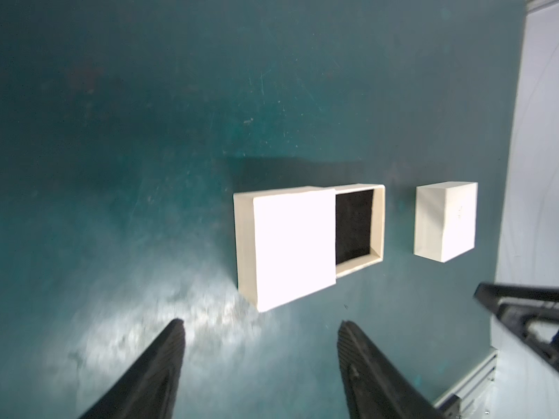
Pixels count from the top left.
The off-center distance of the small closed cream box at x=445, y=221 from the gripper centerline is 0.231 m to the right.
The approach-axis offset between the TCP and the small closed cream box is 0.191 m.
